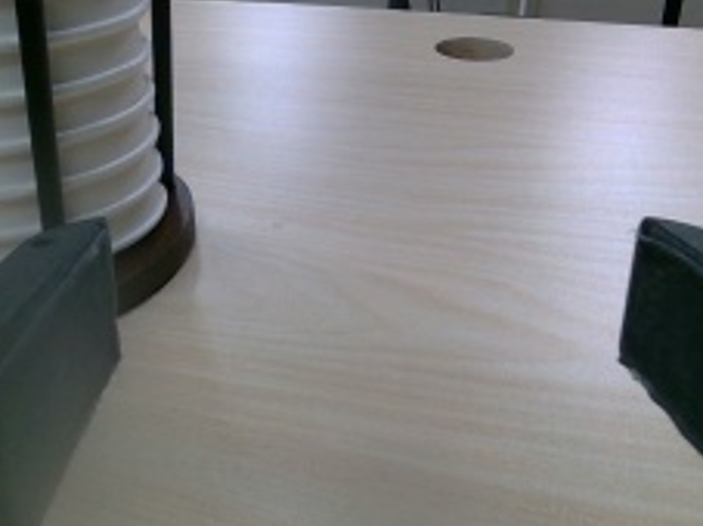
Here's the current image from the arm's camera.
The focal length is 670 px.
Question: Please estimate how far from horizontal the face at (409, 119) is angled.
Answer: 0 degrees.

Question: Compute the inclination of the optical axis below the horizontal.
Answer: 35 degrees.

